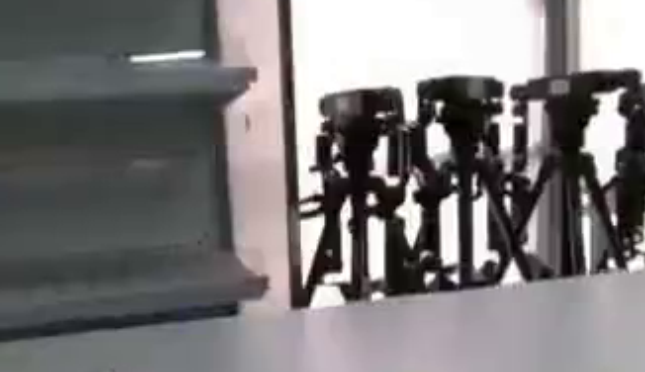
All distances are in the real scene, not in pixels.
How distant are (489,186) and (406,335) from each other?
3.185ft

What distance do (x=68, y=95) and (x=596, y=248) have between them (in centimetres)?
119.6

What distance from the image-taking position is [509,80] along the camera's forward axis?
204.4 centimetres

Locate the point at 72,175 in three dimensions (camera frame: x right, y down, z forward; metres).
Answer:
(-0.539, -0.025, 1.347)

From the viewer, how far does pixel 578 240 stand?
1580 mm

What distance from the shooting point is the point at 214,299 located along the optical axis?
3.608 feet

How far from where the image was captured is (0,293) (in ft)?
3.48

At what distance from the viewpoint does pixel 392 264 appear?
1.25 metres

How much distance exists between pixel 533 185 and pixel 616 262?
0.835 ft

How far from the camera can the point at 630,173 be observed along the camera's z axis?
1.49 m

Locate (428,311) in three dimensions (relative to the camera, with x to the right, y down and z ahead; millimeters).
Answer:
(103, 127, 675)

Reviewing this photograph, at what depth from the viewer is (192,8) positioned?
4.860 feet

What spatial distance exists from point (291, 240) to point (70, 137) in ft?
1.98

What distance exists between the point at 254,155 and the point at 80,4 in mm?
512

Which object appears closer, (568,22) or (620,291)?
(620,291)

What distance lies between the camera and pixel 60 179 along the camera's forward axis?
133.8 centimetres

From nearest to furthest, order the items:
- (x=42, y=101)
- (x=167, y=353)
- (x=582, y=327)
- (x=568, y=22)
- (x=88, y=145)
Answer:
(x=167, y=353), (x=582, y=327), (x=42, y=101), (x=88, y=145), (x=568, y=22)

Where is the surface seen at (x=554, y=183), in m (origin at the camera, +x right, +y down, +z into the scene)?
(0.563, -0.003, 1.739)

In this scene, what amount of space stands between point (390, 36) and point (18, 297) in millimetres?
1224

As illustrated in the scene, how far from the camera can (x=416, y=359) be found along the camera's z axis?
21.18 inches

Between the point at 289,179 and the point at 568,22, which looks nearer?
the point at 289,179

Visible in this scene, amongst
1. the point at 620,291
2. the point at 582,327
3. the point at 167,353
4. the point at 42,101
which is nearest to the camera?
the point at 167,353

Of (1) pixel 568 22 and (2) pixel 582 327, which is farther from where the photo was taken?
(1) pixel 568 22
